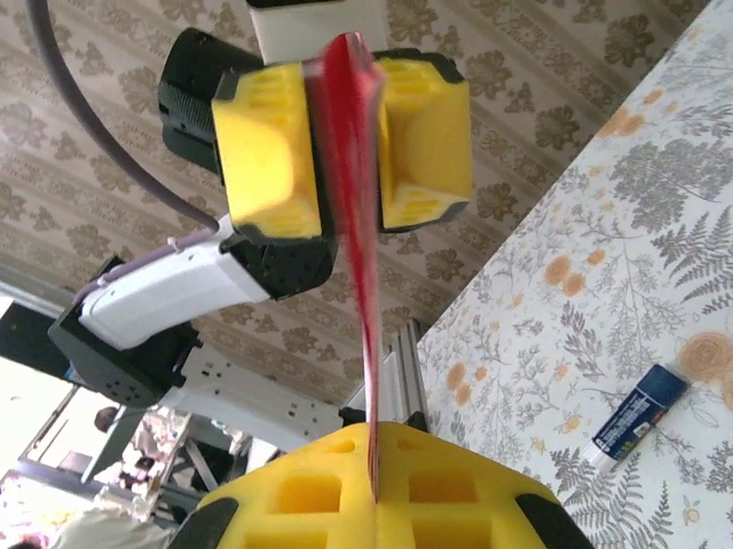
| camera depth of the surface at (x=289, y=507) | 71 mm |
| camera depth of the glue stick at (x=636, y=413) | 348 mm |
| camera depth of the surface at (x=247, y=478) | 69 mm |
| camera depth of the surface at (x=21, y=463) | 3050 mm |
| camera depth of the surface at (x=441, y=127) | 112 mm |
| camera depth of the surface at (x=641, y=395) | 349 mm |
